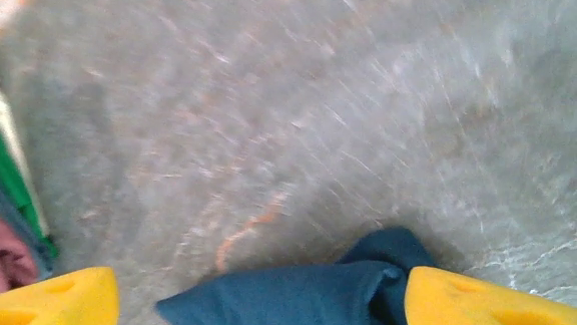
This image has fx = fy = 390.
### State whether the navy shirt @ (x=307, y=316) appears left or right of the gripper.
right

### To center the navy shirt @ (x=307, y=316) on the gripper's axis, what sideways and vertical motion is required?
2.2 centimeters right, 8.9 centimeters down

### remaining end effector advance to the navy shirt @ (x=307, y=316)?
approx. 6.5 centimeters

